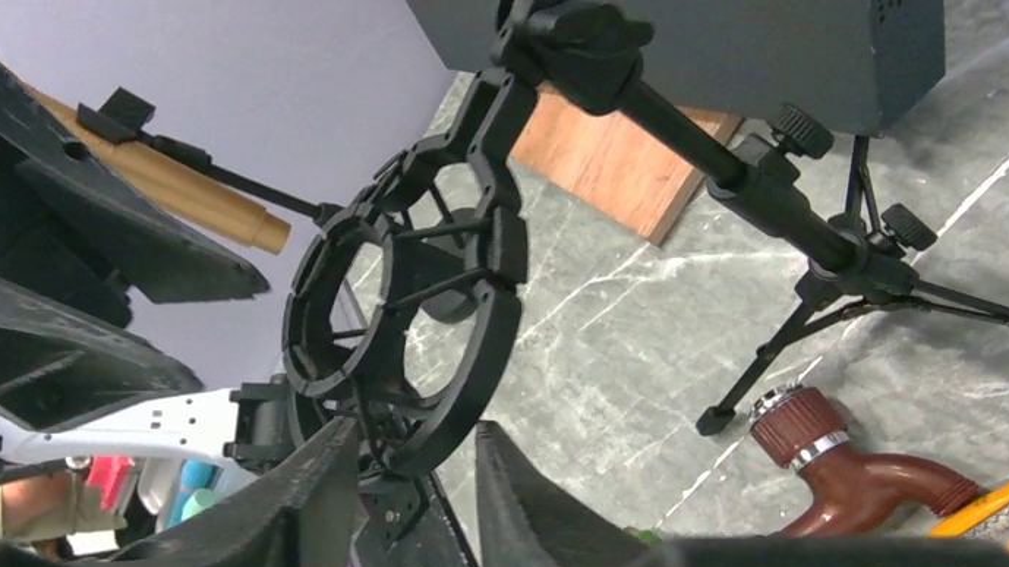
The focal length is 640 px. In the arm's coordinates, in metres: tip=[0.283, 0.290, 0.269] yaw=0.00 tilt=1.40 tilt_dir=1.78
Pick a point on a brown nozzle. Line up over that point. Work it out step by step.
Brown nozzle: pixel (860, 482)
Spot straight below the gripper: (867, 530)
Gap right in the picture ≈ 0.009 m
Gap up in the picture ≈ 0.018 m
Picture right, in the arm's axes = (cos(yaw), sin(yaw)) = (cos(0.00), sin(0.00)) = (1.000, 0.000)
Picture up, in the arm's axes = (-sin(yaw), cos(yaw)) = (0.000, 1.000)
Move = gap right × picture right + gap up × picture up = 0.009 × (1.000, 0.000) + 0.018 × (0.000, 1.000) = (0.009, 0.018) m
Goal = tip + move = (0.283, 0.290) + (0.009, 0.018) = (0.292, 0.308) m
Distance to move = √(0.009² + 0.018²) = 0.02012 m
Lined up to begin with (within 0.02 m)? 0.02012 ≥ 0.02, so no
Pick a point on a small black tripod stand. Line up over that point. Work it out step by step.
Small black tripod stand: pixel (891, 286)
Spot straight below the gripper: (867, 530)
Gap right in the picture ≈ 0.051 m
Gap up in the picture ≈ 0.088 m
Picture right, in the arm's axes = (cos(yaw), sin(yaw)) = (cos(0.00), sin(0.00)) = (1.000, 0.000)
Picture up, in the arm's axes = (-sin(yaw), cos(yaw)) = (0.000, 1.000)
Move = gap right × picture right + gap up × picture up = 0.051 × (1.000, 0.000) + 0.088 × (0.000, 1.000) = (0.051, 0.088) m
Goal = tip + move = (0.283, 0.290) + (0.051, 0.088) = (0.334, 0.378) m
Distance to move = √(0.051² + 0.088²) = 0.102 m
Lined up to begin with (within 0.02 m)? 0.102 ≥ 0.02, so no
